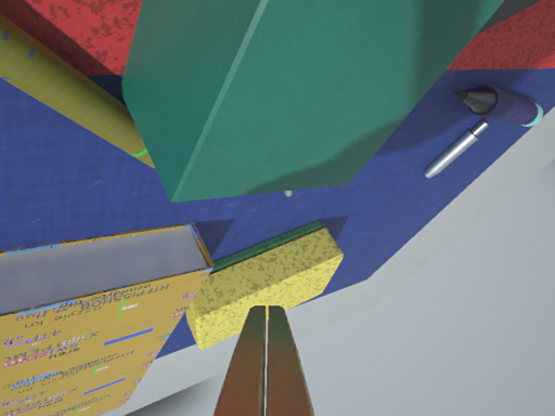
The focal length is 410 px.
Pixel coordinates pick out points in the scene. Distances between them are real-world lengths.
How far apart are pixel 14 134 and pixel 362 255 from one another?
340 millimetres

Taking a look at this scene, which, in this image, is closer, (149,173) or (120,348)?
(149,173)

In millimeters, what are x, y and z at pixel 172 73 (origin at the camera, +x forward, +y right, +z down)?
(95, -24, -31)

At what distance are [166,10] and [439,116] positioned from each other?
0.621 ft

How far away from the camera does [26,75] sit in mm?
93

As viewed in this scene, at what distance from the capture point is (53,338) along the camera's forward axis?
0.172 m

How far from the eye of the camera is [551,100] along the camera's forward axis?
31.0cm

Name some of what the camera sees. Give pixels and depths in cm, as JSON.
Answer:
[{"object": "plug", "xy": [454, 150], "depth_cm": 27.9}, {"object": "marker", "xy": [66, 90], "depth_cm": 10.1}, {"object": "box", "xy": [283, 86], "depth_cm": 8.7}, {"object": "sponge", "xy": [262, 281], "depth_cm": 24.8}, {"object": "book", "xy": [91, 316], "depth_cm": 17.3}]

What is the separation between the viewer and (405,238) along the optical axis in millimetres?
442

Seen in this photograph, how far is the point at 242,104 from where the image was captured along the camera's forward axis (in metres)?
0.086

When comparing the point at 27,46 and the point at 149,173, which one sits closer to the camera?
the point at 27,46

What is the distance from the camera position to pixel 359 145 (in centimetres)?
12.4

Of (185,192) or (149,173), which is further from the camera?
(149,173)

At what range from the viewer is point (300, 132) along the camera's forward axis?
0.104 m

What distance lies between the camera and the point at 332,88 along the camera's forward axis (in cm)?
9.6

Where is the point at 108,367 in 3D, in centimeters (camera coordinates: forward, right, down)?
(23.5, -9.6, 9.1)

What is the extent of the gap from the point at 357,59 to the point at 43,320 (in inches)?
5.71

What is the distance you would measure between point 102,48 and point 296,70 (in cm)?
5.7
